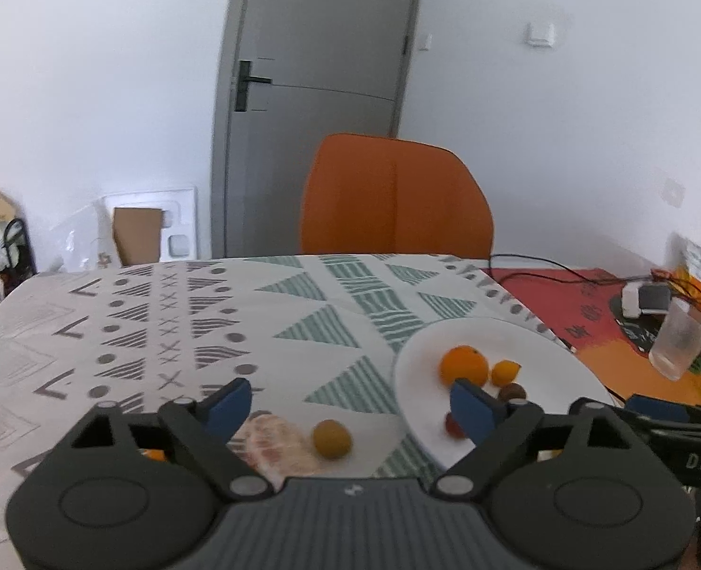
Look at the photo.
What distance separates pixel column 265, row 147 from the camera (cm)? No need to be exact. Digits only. 150
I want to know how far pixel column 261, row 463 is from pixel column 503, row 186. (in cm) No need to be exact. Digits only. 114
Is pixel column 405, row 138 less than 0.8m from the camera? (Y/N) N
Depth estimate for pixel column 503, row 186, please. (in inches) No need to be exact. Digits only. 42
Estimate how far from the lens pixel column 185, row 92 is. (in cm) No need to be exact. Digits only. 124
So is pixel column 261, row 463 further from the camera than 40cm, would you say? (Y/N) N
